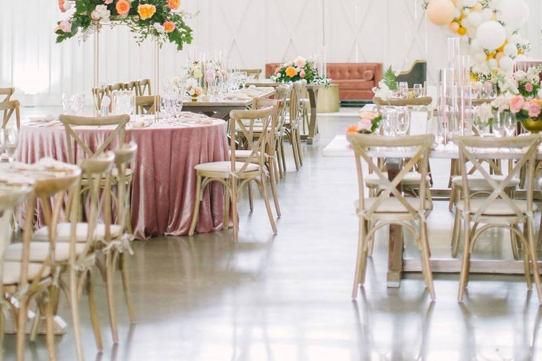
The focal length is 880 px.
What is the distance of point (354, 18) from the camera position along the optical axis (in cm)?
1779

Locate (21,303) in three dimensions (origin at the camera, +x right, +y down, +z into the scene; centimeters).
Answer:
(-91, 45, 321)

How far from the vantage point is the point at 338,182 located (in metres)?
8.56

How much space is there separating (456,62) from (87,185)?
248cm

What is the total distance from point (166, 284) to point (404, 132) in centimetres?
161

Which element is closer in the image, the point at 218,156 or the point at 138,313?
the point at 138,313

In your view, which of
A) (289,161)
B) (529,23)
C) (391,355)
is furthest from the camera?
(529,23)

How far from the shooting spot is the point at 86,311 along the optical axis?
438 centimetres

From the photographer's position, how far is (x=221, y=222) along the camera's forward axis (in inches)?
256

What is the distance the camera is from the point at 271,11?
58.9 feet

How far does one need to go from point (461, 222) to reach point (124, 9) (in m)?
2.80

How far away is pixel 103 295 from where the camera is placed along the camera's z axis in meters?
4.69

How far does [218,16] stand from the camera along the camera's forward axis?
18015 millimetres

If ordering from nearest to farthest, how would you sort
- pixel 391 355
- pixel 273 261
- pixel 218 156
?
pixel 391 355
pixel 273 261
pixel 218 156

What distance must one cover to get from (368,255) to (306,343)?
1.76 m

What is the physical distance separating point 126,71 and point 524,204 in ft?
46.0

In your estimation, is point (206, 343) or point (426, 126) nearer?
point (206, 343)

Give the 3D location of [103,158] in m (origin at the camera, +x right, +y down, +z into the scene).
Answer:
(-0.65, -0.09, 3.41)

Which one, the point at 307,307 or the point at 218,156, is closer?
the point at 307,307

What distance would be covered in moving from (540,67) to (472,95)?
189 cm

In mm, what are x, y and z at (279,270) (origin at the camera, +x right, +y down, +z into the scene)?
(52, 537, 5257)

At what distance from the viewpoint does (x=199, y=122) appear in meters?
6.49

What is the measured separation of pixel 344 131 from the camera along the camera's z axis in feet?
43.2
